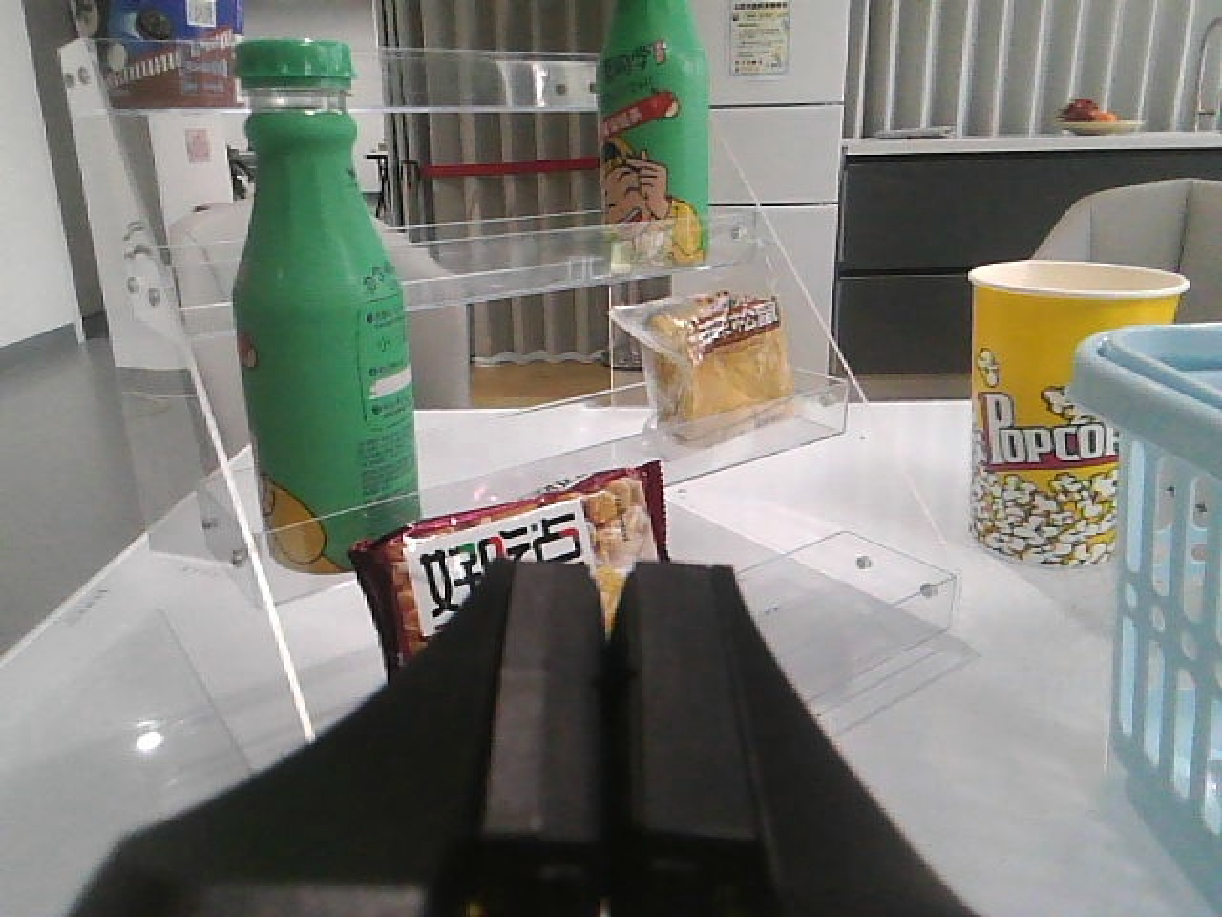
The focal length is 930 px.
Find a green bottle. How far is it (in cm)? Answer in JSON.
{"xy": [321, 325], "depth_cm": 35.3}
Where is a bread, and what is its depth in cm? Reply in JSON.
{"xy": [716, 356], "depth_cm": 49.7}
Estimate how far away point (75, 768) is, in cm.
42.8
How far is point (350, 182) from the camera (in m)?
0.362
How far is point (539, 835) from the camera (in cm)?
7.0
